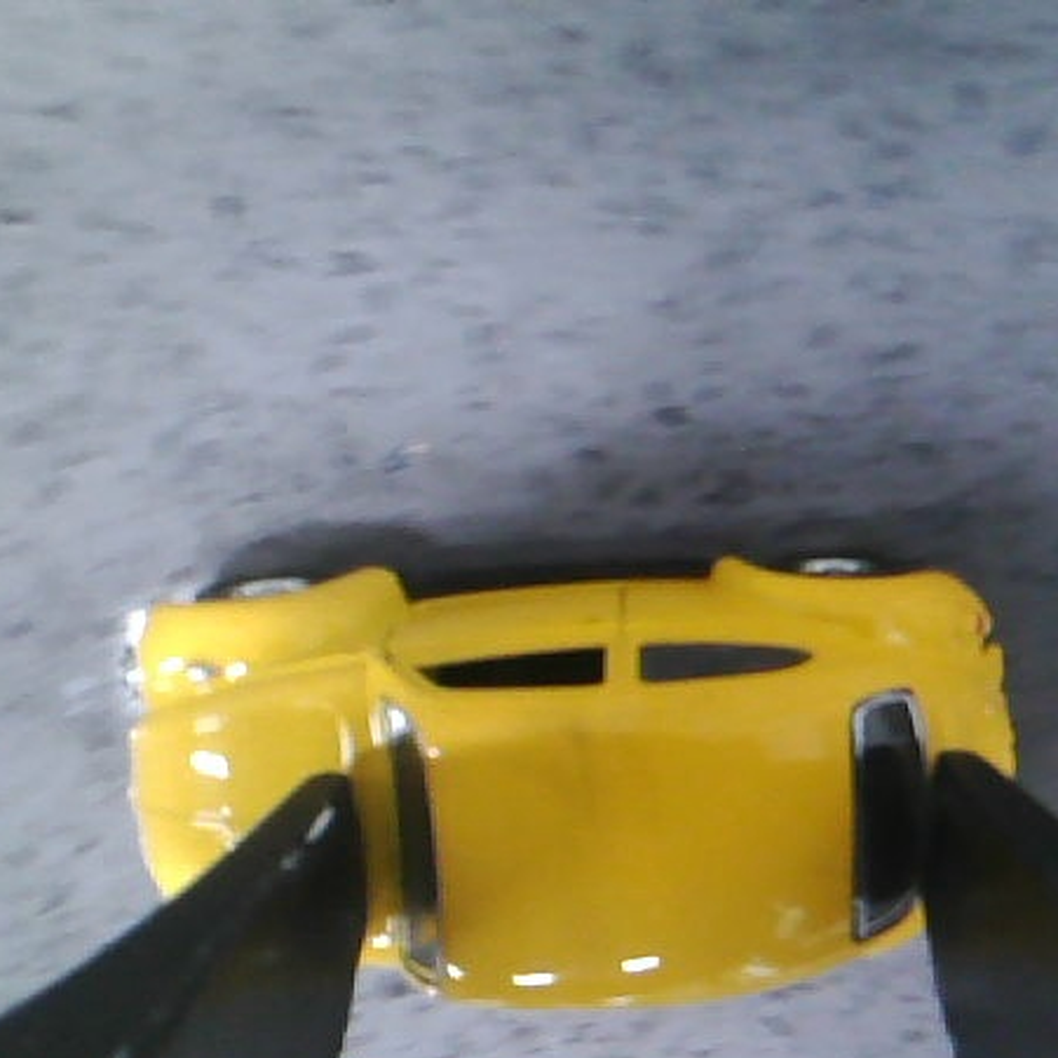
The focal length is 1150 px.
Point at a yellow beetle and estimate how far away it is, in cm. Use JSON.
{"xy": [639, 791], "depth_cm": 11.2}
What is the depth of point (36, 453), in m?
0.15
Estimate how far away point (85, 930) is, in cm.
15.7
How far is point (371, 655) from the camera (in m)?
0.12
